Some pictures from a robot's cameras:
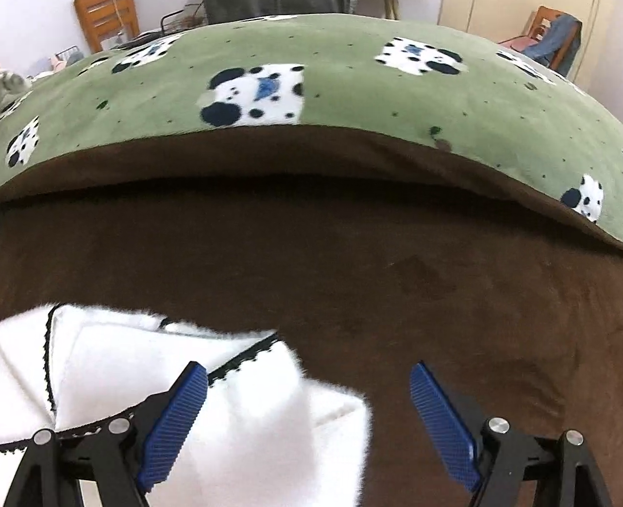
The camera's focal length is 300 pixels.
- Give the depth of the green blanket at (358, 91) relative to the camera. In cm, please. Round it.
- 23 cm
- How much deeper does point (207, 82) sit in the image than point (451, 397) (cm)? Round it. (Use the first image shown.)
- 17 cm
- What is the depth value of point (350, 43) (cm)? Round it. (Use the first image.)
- 27 cm
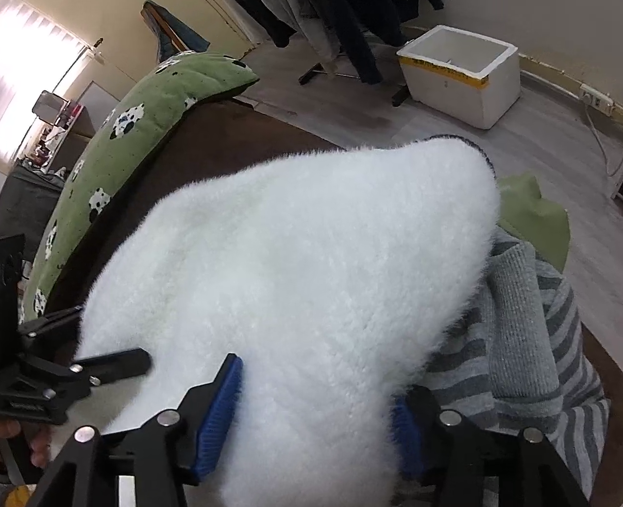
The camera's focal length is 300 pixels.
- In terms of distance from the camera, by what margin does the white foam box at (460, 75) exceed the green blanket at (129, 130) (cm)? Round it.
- 19 cm
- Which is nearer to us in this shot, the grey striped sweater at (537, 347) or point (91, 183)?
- the grey striped sweater at (537, 347)
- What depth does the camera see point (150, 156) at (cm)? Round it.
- 61 cm
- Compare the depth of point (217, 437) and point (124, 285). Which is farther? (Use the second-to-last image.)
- point (124, 285)
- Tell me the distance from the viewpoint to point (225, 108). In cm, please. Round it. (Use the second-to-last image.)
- 24 cm
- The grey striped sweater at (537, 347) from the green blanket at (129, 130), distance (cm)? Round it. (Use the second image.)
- 79 cm
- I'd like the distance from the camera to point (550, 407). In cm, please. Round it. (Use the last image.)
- 9 cm
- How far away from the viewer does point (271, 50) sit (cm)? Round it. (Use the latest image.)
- 197 cm
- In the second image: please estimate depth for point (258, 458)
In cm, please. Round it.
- 8 cm
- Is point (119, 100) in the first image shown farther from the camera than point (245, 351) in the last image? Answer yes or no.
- yes
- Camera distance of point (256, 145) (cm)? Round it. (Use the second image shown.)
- 43 cm
